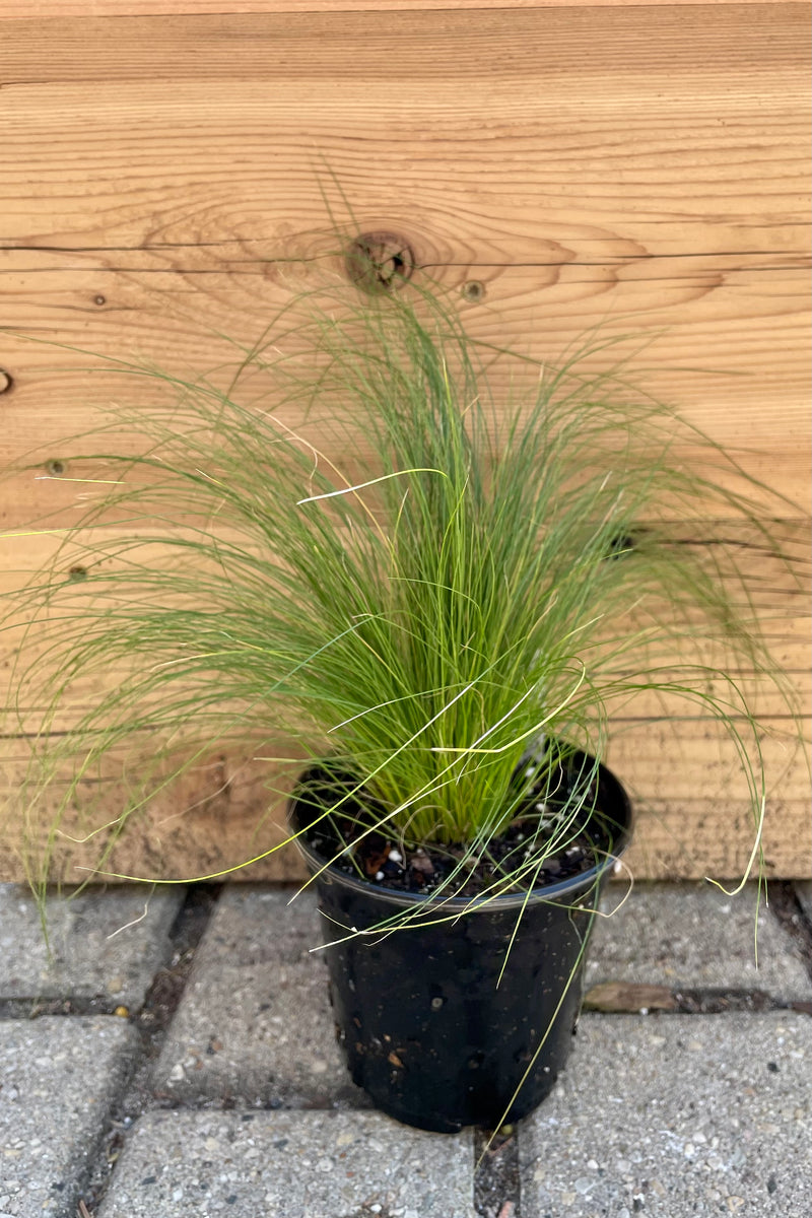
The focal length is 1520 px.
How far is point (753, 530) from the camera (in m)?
0.85
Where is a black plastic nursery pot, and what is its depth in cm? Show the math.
Location: (459, 989)
Edges: (346, 1059), (627, 842)
Apparent size = √((627 − 346)² + (1059 − 842)²) = 355 px
Physical size ≈ 16.9 cm
Depth = focal length × physical size / apparent size = 1520 × 16.9 / 355 = 72.4 cm
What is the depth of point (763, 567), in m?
0.86
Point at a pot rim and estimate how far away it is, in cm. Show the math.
Location: (483, 901)
Edges: (318, 882), (627, 846)
Apparent size = √((627 − 318)² + (882 − 846)²) = 311 px
Physical size ≈ 14.3 cm
Depth = focal length × physical size / apparent size = 1520 × 14.3 / 311 = 69.9 cm
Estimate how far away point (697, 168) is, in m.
0.80
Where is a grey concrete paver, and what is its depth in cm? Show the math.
Location: (258, 1010)
Edges: (251, 1104), (266, 888)
Apparent size = √((266 − 251)² + (1104 − 888)²) = 217 px
Physical size ≈ 11.8 cm
Depth = focal length × physical size / apparent size = 1520 × 11.8 / 217 = 82.7 cm
